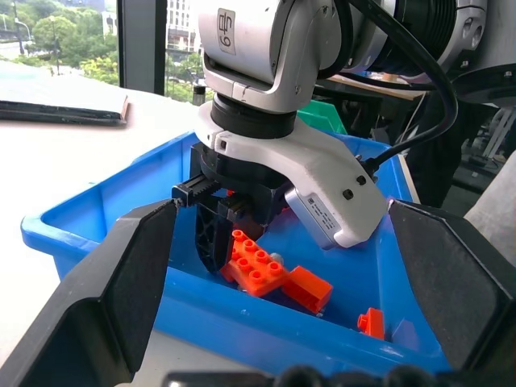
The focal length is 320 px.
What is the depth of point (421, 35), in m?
0.173
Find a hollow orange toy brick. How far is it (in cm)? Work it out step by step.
Location: (259, 274)
Opposite edges: (237, 282), (264, 251)
Apparent size = √((264 - 237)² + (282 - 251)²) = 41 px
Real size ≈ 2.9 cm
Distance = focal length · real size / apparent size = 320 · 2.9 / 41 = 22.6 cm
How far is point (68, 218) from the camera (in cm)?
19.1
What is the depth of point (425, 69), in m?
0.136
